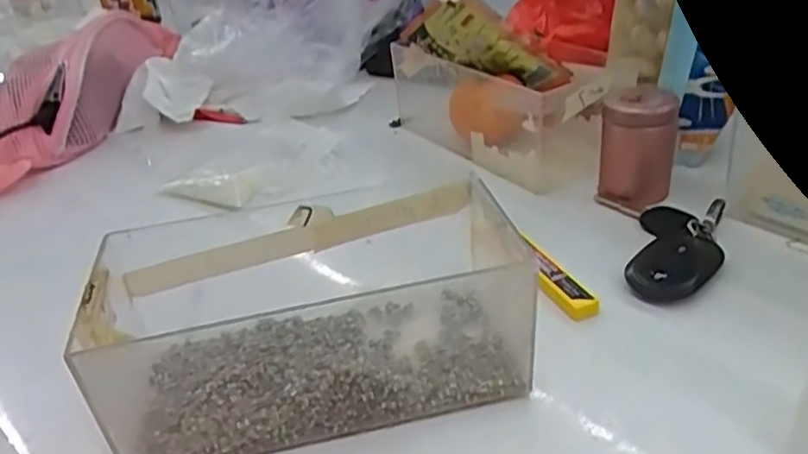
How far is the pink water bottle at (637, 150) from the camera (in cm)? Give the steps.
Opposite edges: (645, 84), (636, 217)
Actual size ≈ 8.4 cm
Apparent size = √((645 - 636)² + (217 - 84)²) = 133 px
Focal length ≈ 680 px
Distance = focal length × actual size / apparent size = 680 × 8.4 / 133 = 42.9 cm
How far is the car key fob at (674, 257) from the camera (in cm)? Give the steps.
Opposite edges: (668, 206), (668, 302)
Actual size ≈ 5.4 cm
Apparent size = 302 - 206 = 96 px
Distance = focal length × actual size / apparent size = 680 × 5.4 / 96 = 38.3 cm
